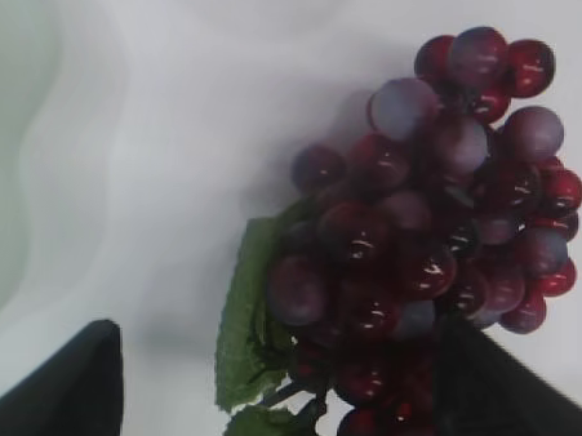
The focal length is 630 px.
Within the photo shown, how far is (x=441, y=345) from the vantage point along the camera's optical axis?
0.371ft

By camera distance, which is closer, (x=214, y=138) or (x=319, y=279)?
(x=319, y=279)

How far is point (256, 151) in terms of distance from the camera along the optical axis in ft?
0.794

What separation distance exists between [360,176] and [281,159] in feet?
0.213

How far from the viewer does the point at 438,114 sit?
17.8 centimetres

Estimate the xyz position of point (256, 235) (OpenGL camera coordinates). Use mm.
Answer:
(-10, -5, -177)

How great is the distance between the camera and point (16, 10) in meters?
0.220

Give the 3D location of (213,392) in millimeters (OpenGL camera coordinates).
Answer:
(-30, -67, -246)

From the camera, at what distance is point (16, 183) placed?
0.225 metres

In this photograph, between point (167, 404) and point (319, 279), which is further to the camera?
point (167, 404)

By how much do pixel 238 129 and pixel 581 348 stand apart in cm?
17.1

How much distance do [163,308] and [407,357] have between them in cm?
10.2

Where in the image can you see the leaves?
(253, 360)

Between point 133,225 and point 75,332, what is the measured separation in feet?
0.146

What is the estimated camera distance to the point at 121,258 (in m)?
0.235

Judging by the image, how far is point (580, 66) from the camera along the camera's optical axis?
267 millimetres

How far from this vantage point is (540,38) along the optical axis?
0.860 feet
